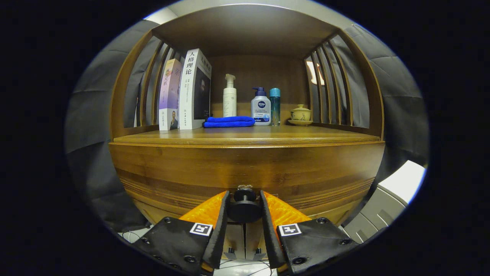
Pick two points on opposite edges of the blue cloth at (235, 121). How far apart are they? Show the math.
Physical size: about 13.5 cm
Edge pixels: (204, 122), (254, 121)
Apparent size = sqrt((254 - 204)^2 + (122 - 121)^2) = 50 px
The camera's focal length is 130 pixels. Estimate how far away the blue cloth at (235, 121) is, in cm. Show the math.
Depth = focal length * physical size / apparent size = 130 * 13.5 / 50 = 35.1 cm
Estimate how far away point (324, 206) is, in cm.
16.1
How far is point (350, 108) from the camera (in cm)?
23.1
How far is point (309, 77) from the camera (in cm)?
41.4
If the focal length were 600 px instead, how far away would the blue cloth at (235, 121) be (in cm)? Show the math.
Depth = focal length * physical size / apparent size = 600 * 13.5 / 50 = 162.0 cm
